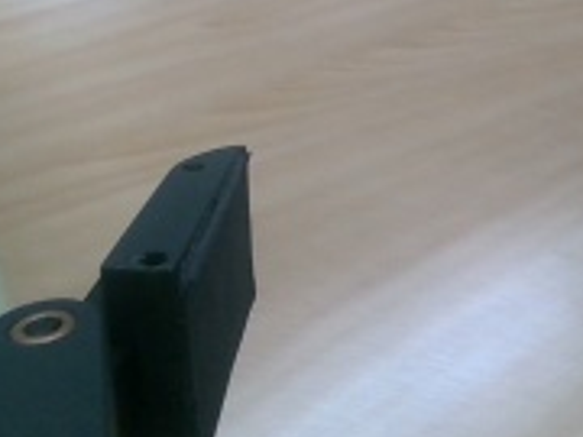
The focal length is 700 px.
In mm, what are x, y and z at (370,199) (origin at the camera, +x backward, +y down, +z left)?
(-267, -8, -31)

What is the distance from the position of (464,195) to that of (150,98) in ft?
0.447

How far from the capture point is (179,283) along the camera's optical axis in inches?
2.89

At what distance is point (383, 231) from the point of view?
0.258m

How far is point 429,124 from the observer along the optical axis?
292mm

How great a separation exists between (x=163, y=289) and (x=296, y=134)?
21.9 centimetres

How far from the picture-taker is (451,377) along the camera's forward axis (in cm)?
22.2

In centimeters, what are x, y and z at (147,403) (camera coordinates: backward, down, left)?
(-7.7, 1.9, 1.5)

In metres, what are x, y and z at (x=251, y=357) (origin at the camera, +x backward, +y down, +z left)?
(-0.227, 0.044, 0.012)

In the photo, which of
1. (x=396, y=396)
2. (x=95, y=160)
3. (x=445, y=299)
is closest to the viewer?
(x=396, y=396)

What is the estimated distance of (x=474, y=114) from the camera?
29.7 cm

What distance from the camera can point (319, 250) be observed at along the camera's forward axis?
0.826 ft

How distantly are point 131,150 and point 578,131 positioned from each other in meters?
0.187

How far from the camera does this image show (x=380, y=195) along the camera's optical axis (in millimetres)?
268

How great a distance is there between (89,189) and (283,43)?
0.114 m

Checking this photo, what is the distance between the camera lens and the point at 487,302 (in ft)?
0.784

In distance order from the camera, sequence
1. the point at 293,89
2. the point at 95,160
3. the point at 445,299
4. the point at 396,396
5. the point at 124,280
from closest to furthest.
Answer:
the point at 124,280 < the point at 396,396 < the point at 445,299 < the point at 95,160 < the point at 293,89

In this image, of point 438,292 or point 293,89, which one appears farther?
point 293,89

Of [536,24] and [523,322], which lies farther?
[536,24]

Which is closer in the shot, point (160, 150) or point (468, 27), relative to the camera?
point (160, 150)

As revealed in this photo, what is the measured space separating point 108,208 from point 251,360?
8.1 centimetres

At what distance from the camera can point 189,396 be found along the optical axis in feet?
0.251

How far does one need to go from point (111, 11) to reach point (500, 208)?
0.668ft
